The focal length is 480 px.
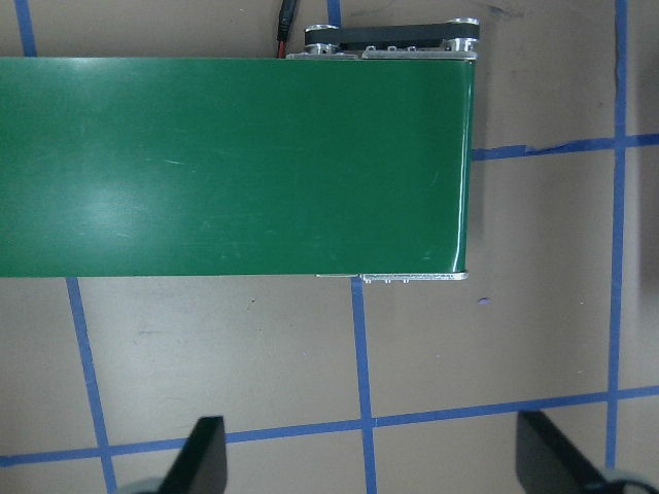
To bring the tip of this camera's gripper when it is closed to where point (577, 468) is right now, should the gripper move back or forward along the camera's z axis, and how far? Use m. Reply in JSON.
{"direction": "back", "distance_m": 0.049}

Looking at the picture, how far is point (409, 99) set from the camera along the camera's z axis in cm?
32.8

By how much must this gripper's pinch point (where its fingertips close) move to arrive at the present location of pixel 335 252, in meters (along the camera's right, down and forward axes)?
(-0.011, -0.054, 0.184)

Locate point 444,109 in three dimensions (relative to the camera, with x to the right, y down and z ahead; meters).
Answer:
(0.075, -0.093, 0.330)

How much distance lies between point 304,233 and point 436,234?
0.312 ft

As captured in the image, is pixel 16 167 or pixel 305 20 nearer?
pixel 16 167

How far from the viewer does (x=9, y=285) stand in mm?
406

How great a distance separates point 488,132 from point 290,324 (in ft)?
0.787

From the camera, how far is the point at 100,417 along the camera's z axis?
433mm

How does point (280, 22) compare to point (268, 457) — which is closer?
point (280, 22)

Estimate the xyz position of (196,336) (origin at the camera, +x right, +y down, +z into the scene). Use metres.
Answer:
(-0.124, 0.082, 0.424)

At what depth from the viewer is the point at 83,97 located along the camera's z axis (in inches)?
12.55

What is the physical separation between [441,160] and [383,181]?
0.043 m

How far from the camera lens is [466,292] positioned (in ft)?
1.413

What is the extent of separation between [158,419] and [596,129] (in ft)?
1.537

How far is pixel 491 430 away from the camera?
45.9 cm

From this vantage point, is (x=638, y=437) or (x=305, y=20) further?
(x=638, y=437)

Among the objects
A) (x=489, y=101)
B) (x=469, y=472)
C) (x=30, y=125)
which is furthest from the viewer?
(x=469, y=472)

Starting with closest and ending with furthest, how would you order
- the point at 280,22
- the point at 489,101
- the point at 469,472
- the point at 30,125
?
the point at 30,125 < the point at 280,22 < the point at 489,101 < the point at 469,472

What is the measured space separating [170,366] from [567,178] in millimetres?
390

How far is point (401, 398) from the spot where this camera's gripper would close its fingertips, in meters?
0.304

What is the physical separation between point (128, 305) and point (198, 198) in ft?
0.477

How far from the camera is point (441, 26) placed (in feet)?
1.056

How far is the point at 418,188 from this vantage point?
0.339 metres

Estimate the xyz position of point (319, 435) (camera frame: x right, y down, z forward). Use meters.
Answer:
(-0.015, 0.182, 0.450)

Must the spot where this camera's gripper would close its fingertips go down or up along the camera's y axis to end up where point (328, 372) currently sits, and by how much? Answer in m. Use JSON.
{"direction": "down", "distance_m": 0.058}

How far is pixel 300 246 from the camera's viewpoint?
34.2 cm
